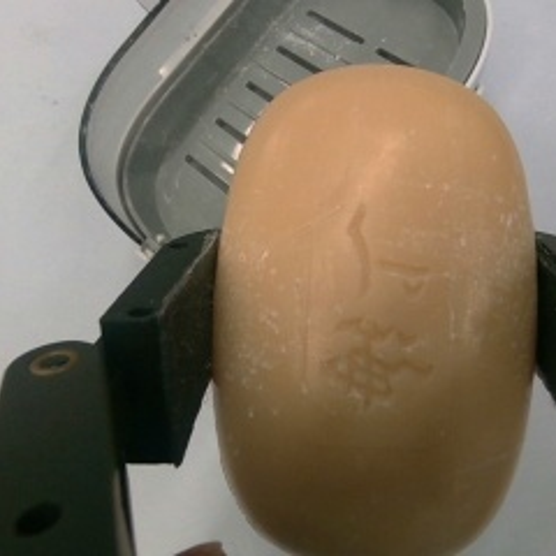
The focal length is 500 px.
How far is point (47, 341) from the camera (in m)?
0.198
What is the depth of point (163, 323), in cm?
7.4
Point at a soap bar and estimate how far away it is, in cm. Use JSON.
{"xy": [374, 362], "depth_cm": 8.0}
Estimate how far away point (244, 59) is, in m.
0.170
